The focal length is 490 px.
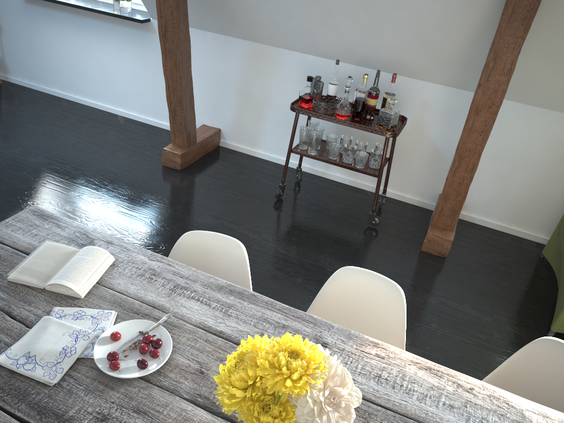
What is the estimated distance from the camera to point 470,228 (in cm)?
365

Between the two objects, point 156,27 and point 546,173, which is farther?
point 156,27

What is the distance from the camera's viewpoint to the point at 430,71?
3309 mm

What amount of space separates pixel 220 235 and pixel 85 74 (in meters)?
3.55

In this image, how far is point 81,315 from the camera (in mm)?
1412

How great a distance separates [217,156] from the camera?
13.7 feet

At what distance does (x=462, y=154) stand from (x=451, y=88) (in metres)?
0.67

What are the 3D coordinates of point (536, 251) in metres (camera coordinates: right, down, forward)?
(1.82, 0.29, 3.49)

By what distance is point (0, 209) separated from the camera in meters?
3.16

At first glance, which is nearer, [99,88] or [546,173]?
[546,173]

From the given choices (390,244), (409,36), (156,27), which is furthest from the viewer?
(156,27)

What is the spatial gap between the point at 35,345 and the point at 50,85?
14.0ft

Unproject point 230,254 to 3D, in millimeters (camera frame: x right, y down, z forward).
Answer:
(-191, 160, 1807)

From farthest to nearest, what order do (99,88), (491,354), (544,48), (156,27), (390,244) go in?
(99,88)
(156,27)
(390,244)
(544,48)
(491,354)

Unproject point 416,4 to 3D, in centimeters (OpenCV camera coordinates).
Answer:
(77, -119, 282)

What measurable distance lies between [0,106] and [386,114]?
11.8ft

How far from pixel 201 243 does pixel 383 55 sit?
2177 millimetres

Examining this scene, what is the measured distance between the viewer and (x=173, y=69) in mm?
3490

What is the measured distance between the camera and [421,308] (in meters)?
2.82

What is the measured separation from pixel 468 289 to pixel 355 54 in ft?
5.81

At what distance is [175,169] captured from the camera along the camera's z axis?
12.8ft

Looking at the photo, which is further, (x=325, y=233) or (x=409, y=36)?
(x=325, y=233)

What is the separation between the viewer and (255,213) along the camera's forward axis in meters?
3.48
